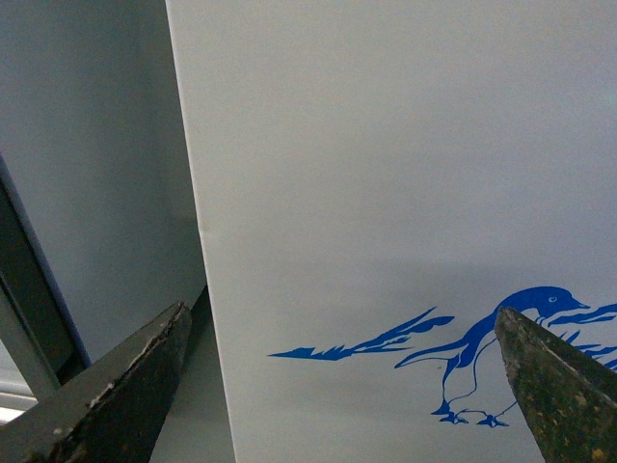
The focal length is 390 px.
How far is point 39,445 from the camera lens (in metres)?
0.056

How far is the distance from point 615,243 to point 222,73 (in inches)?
8.16

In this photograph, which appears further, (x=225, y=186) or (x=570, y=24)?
(x=225, y=186)

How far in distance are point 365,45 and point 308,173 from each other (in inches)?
2.42

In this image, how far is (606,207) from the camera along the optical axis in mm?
182

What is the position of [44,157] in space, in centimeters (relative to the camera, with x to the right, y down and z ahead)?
(-24.9, -7.5, 36.0)

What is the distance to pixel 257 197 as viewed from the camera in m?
0.199

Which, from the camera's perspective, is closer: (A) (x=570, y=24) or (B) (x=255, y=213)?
(A) (x=570, y=24)

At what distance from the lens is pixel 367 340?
239mm

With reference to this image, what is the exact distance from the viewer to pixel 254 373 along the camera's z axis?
10.57 inches

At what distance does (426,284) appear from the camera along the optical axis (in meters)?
0.213

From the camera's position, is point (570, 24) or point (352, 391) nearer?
point (570, 24)

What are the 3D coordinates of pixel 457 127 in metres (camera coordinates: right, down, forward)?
(0.066, -0.049, 0.170)

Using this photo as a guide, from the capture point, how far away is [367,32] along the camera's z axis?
0.509ft

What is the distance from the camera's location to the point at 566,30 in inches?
5.85

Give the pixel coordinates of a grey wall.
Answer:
(88, 174)

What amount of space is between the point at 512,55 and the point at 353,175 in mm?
81

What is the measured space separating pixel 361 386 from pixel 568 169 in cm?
17.8
